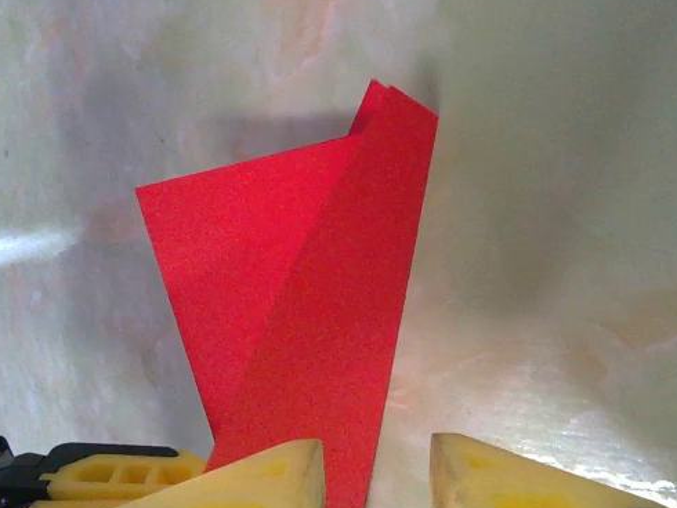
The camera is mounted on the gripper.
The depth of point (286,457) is 8.3 centimeters.
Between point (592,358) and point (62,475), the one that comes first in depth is point (592,358).
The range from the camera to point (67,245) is 28.4 centimeters.
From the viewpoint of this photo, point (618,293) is 8.9 centimeters away.
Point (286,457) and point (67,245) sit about 24.4 centimeters from each other.
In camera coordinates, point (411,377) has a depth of 12.7 centimeters.
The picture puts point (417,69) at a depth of 11.0 centimeters.
